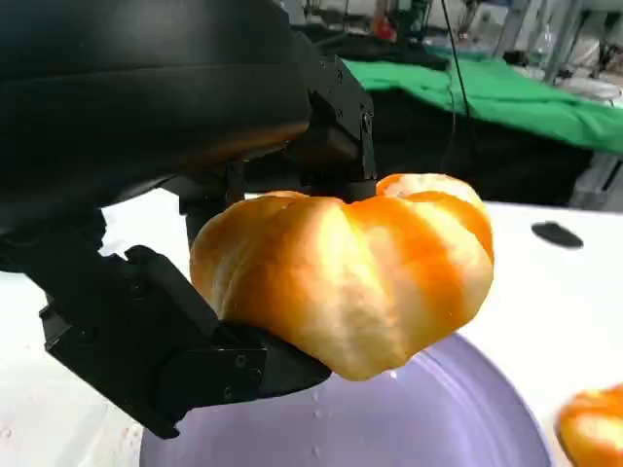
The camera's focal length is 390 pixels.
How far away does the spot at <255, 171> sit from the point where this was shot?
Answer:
61 cm
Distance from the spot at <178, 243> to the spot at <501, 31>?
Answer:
586 cm
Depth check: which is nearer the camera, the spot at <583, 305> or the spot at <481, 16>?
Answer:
The spot at <583, 305>
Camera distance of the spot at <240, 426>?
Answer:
20 cm
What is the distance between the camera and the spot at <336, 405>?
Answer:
22 cm
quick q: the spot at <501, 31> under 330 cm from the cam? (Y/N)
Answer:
N
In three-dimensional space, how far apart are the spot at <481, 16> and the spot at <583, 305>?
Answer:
583 cm
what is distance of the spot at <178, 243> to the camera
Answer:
35 cm
